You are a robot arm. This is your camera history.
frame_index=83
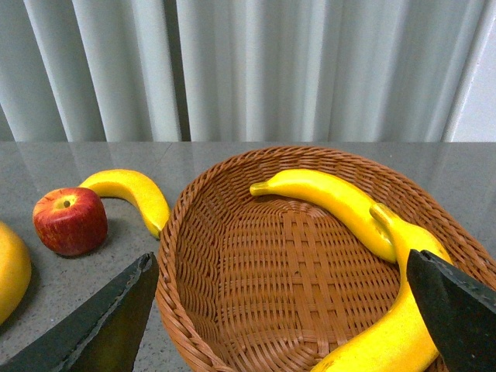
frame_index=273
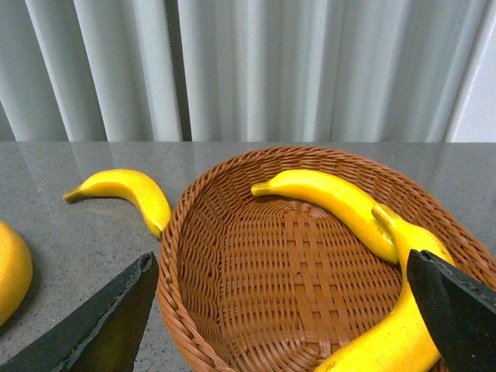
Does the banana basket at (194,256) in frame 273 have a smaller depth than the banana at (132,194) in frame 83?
Yes
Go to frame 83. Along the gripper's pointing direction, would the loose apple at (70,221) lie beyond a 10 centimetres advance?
Yes
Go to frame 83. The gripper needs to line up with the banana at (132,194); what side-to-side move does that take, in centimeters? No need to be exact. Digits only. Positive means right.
-16
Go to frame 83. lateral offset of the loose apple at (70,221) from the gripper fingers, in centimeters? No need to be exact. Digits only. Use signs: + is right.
-19
